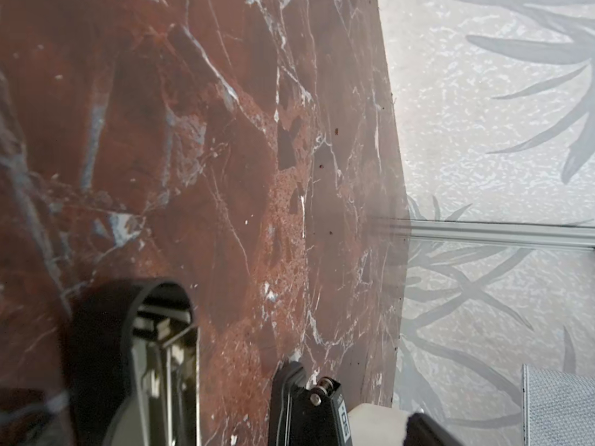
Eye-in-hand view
- quick q: the spot at pixel (545, 140) farther from cam than the spot at pixel (482, 419)? Reply YES or NO.
- NO
- quick q: the spot at pixel (527, 43) farther from cam than the spot at pixel (224, 372)? Reply YES or NO.
- YES
- the depth at the spot at pixel (444, 2)?
- 46.3 centimeters
- i need the depth for the spot at pixel (424, 57)
- 53.2 centimeters
